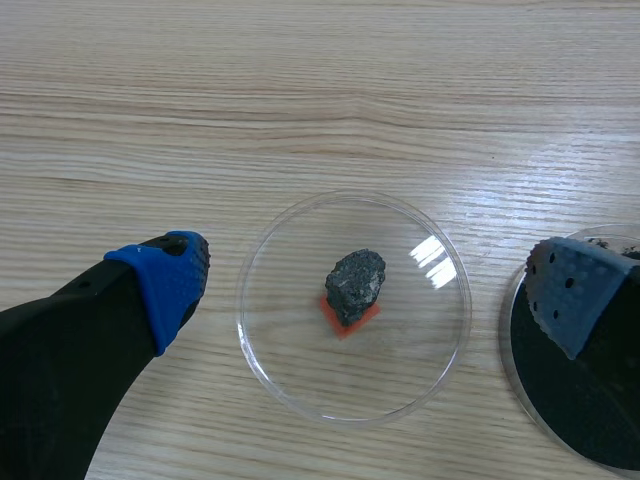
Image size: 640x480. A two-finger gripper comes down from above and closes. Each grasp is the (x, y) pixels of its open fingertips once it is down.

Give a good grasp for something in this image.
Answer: [[315, 259], [399, 317]]

